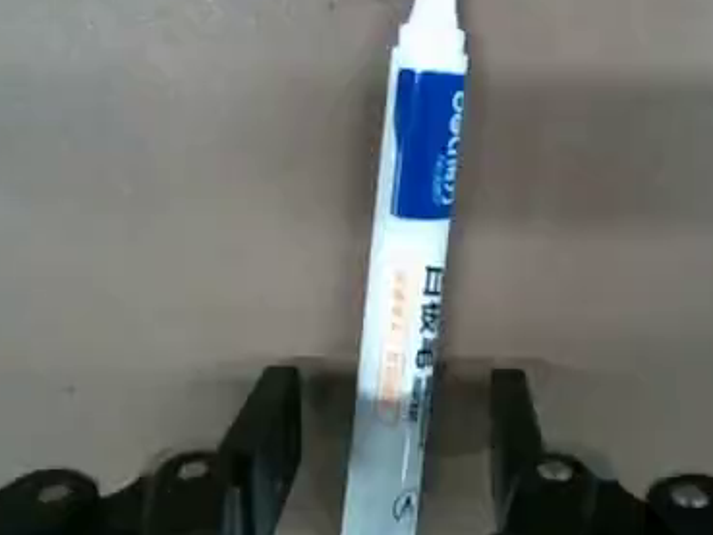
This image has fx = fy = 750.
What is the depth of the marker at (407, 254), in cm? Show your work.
Actual size ≈ 1.5 cm
Edge pixels: (370, 251), (445, 259)
Size in pixels = sqrt((445 - 370)^2 + (259 - 251)^2) = 75 px
Depth = focal length * actual size / size in pixels = 750 * 1.5 / 75 = 15.0 cm
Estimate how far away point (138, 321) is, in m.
0.16
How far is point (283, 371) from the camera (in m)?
0.14
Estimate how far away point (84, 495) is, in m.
0.10
